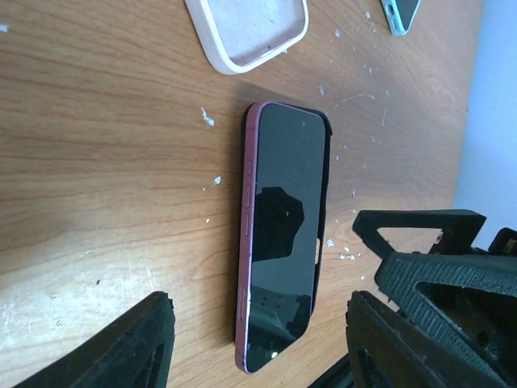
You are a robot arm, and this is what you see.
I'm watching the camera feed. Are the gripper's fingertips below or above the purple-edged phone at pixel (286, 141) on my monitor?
below
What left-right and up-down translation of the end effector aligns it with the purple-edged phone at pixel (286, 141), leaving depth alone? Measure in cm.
right 1.4; up 2.6
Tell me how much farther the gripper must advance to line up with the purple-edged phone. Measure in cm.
9.6
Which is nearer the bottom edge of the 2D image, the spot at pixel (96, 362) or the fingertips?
the spot at pixel (96, 362)
